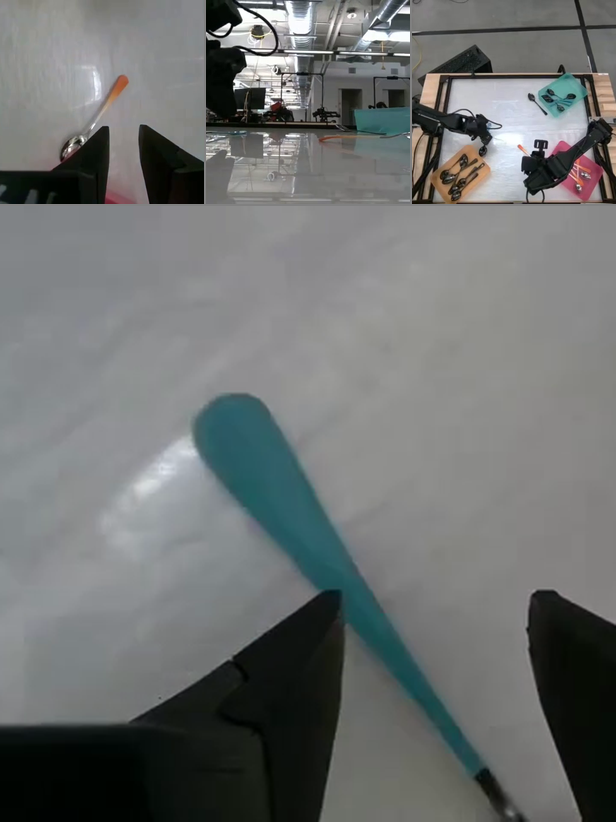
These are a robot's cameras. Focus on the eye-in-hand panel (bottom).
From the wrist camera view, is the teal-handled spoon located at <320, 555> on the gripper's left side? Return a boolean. true
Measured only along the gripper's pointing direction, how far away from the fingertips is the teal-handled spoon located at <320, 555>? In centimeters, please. 3.0 cm
